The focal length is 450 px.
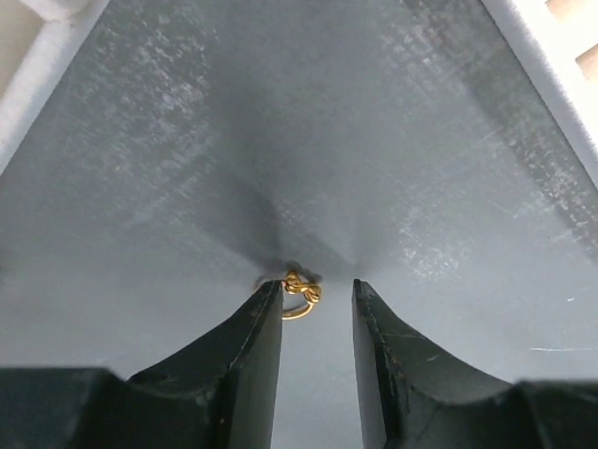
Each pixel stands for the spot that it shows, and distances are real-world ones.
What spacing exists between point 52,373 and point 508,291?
0.16 metres

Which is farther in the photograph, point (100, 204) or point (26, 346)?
point (26, 346)

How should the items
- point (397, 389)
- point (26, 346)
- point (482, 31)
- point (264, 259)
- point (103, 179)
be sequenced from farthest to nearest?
point (26, 346) > point (264, 259) > point (103, 179) > point (482, 31) > point (397, 389)

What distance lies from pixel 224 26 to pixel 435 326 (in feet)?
0.43

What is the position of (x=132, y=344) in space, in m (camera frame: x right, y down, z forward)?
(-0.064, 0.046, 0.175)

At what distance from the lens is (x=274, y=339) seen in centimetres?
12.6

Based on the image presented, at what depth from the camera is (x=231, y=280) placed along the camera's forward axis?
15.2cm

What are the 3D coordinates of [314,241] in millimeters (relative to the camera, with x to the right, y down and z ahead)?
(5, 5, 141)

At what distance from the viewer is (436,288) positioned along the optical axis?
0.16 m

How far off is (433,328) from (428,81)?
10.2cm

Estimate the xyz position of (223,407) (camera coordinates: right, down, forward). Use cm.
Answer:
(-1.0, 2.5, 6.1)

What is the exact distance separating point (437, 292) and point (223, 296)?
0.249 feet

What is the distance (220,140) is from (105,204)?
0.04 meters

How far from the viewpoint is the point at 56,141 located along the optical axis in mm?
116

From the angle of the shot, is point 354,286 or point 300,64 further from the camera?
point 354,286

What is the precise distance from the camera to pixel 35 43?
2.80 inches

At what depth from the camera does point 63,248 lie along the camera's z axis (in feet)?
0.46

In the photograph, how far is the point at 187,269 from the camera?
148 millimetres

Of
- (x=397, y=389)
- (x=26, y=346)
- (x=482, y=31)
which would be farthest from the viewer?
(x=26, y=346)

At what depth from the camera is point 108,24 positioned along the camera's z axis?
98 mm

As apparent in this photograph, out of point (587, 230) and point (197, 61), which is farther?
point (587, 230)

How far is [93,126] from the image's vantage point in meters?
0.11

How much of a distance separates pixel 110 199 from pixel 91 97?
0.03 meters
